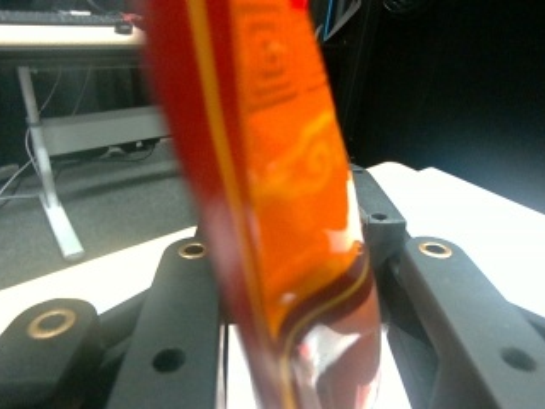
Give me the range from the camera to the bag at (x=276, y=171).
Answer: around 0.059m
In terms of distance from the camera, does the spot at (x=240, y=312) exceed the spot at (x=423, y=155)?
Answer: nope
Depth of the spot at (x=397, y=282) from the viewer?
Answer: around 0.080m
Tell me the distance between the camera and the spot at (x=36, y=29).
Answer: around 1.045m
